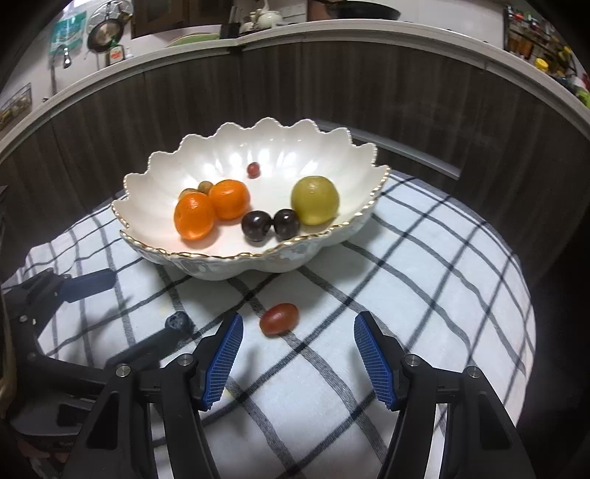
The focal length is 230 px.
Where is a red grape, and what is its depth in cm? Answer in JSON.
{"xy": [278, 319], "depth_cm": 14.9}
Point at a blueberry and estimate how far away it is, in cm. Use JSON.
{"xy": [178, 321], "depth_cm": 14.4}
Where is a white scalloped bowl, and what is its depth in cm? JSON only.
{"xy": [325, 240], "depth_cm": 13.9}
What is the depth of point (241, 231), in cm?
21.9
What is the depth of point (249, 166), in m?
0.289
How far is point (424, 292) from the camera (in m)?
0.170
